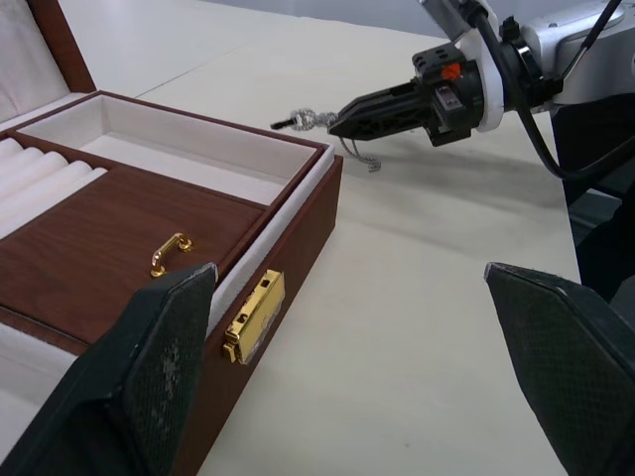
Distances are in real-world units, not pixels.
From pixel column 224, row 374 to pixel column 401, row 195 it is 19.0 centimetres.
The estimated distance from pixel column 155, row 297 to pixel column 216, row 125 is 17.5 centimetres.
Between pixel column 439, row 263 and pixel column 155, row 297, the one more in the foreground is pixel column 155, row 297.
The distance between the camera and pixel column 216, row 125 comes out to 22.8 centimetres.
